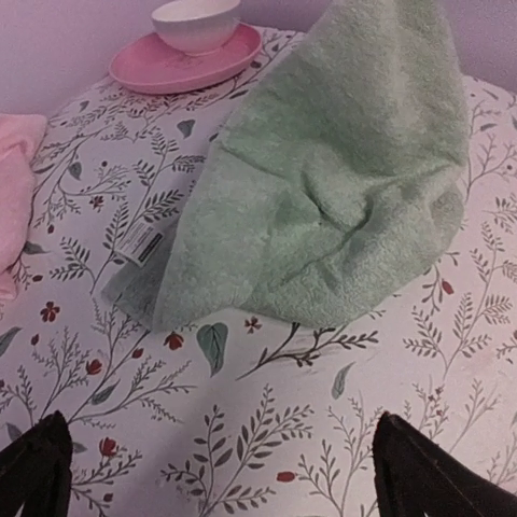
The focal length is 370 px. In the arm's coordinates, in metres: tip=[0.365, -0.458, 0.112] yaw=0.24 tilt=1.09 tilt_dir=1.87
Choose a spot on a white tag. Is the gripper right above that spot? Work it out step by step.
White tag: at (136, 247)
Where the gripper would land: (245, 463)
Error right in the picture: about -0.076 m
Error up in the picture: about 0.150 m
Picture right, in the arm's axes = (cos(yaw), sin(yaw)) = (cos(0.24), sin(0.24)) = (0.971, 0.238)
Picture up, in the arm's axes = (-sin(yaw), cos(yaw)) = (-0.238, 0.971)
Move = error right * picture right + error up * picture up = -0.076 * (0.971, 0.238) + 0.150 * (-0.238, 0.971) = (-0.109, 0.128) m
Target = tip + move = (0.365, -0.458) + (-0.109, 0.128) = (0.256, -0.330) m
Distance to move = sqrt((-0.109)^2 + 0.128^2) = 0.168 m
Lined up (within 0.02 m)? 0.168 >= 0.02, so no
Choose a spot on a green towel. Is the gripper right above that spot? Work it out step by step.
Green towel: at (325, 199)
Where the gripper would land: (245, 463)
Error right in the picture: about 0.063 m
Error up in the picture: about 0.160 m
Picture right, in the arm's axes = (cos(yaw), sin(yaw)) = (cos(0.24), sin(0.24)) = (0.971, 0.238)
Picture up, in the arm's axes = (-sin(yaw), cos(yaw)) = (-0.238, 0.971)
Move = error right * picture right + error up * picture up = 0.063 * (0.971, 0.238) + 0.160 * (-0.238, 0.971) = (0.023, 0.170) m
Target = tip + move = (0.365, -0.458) + (0.023, 0.170) = (0.388, -0.288) m
Distance to move = sqrt(0.023^2 + 0.170^2) = 0.172 m
Lined up (within 0.02 m)? 0.172 >= 0.02, so no
